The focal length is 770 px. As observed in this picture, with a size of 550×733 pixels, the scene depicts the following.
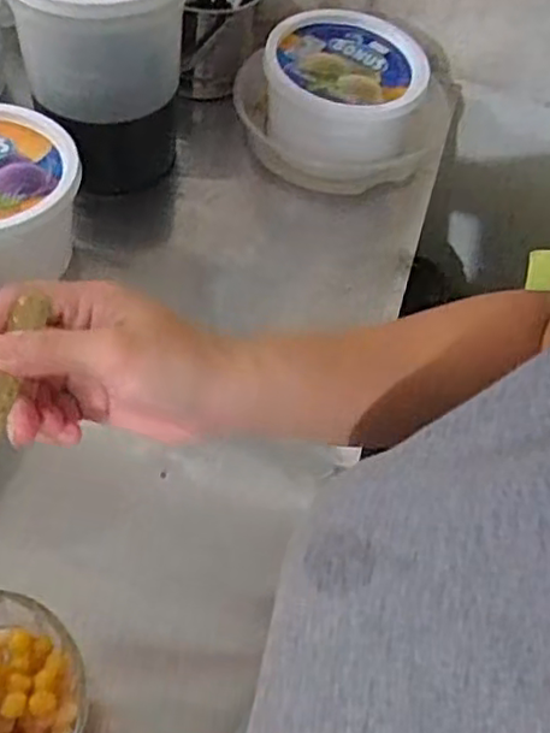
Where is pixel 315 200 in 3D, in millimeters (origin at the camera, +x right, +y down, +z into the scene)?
(46, -188, 855)

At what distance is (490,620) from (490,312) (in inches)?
8.36

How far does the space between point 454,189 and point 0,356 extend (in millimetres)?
972

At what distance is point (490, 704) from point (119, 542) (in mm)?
399

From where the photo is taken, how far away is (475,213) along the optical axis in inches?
46.94

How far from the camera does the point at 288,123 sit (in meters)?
0.811

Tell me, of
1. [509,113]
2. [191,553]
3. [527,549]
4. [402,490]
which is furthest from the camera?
[509,113]

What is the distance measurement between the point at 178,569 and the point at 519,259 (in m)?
0.843

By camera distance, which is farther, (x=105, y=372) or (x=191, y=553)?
(x=191, y=553)

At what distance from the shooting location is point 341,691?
250 millimetres

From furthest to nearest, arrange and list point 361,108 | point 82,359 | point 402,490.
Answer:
1. point 361,108
2. point 82,359
3. point 402,490

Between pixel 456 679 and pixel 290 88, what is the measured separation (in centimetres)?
67.0

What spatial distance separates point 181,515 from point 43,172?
0.325 metres

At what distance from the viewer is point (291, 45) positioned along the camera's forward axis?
83.1cm

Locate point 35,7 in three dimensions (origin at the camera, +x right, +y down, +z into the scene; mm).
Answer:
(-200, -300, 611)

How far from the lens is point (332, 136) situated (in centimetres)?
81.5

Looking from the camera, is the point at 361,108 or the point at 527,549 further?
the point at 361,108

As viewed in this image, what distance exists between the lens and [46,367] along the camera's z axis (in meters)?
0.332

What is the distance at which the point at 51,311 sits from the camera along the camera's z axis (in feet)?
1.137

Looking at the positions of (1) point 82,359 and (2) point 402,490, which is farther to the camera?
(1) point 82,359

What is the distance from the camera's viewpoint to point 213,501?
58.9cm

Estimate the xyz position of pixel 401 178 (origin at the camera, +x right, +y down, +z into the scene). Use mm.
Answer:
(142, -212, 855)

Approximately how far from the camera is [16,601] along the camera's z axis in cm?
45.8
